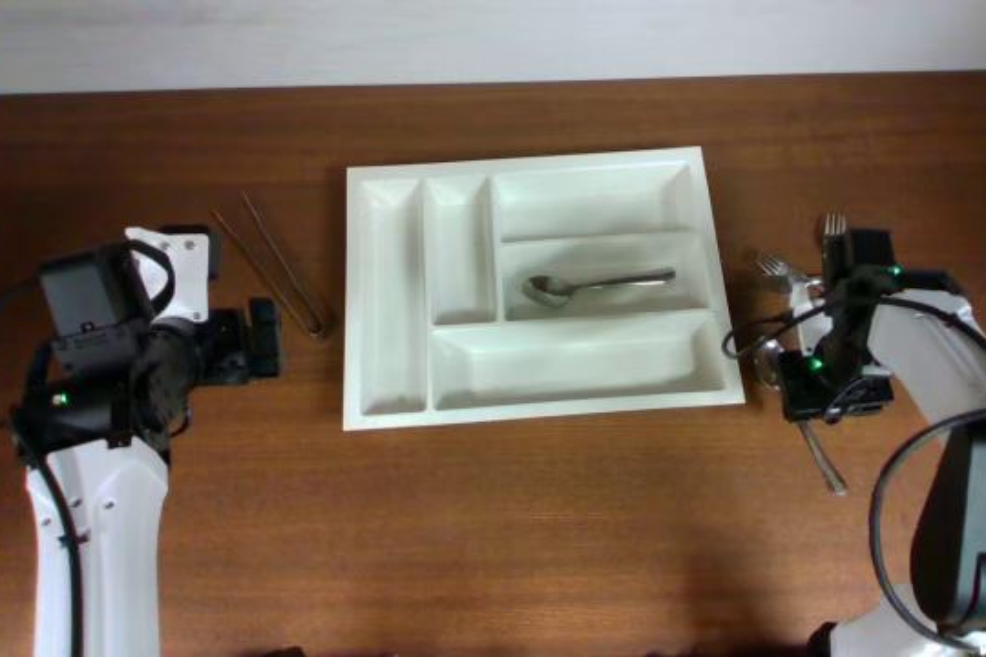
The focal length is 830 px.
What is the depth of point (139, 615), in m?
0.446
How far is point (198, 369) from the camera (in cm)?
64.1
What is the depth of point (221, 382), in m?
0.683
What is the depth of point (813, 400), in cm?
81.0
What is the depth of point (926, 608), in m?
0.498
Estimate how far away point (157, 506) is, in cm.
50.4
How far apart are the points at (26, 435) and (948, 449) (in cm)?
54.0
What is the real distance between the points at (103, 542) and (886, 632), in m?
0.519
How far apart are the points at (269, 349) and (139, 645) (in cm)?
30.0
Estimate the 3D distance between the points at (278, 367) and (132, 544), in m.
0.254
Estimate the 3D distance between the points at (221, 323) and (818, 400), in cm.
55.2
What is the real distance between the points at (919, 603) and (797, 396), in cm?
32.2
